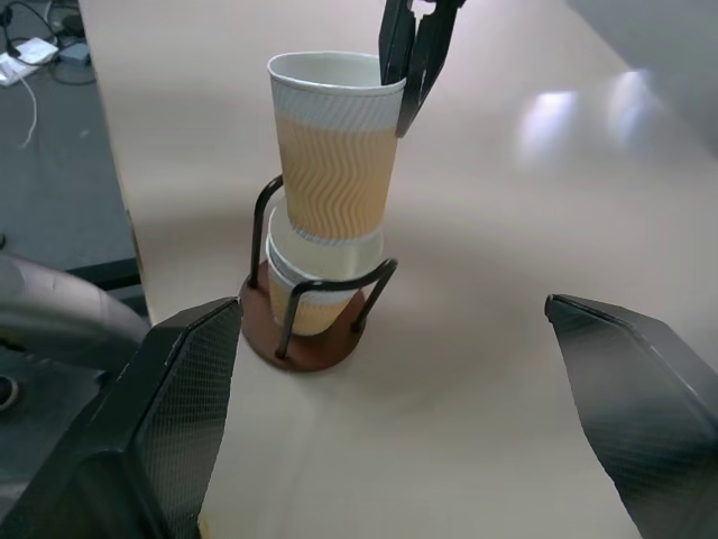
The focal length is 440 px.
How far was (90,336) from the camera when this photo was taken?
510 mm

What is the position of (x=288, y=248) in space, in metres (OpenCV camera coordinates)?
(-0.037, -0.012, 0.259)

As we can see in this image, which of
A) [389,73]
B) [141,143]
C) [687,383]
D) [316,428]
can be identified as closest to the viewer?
[687,383]

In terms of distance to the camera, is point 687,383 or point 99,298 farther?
point 99,298

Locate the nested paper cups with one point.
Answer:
[334, 174]

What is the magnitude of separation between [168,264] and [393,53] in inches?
9.83

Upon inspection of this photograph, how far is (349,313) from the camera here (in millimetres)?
361

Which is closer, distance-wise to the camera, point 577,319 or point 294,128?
point 577,319

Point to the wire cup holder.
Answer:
(293, 343)

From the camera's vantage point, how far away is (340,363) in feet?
1.124

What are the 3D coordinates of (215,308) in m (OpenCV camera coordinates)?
(-0.027, 0.008, 0.089)

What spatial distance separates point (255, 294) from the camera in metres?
0.351

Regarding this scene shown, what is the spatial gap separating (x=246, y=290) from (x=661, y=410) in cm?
31.4

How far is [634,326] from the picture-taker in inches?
2.99

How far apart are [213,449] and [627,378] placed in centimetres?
7.4

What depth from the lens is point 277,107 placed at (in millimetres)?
199

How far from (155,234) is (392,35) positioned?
26.4cm

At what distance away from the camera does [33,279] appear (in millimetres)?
465

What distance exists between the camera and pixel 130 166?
399 millimetres
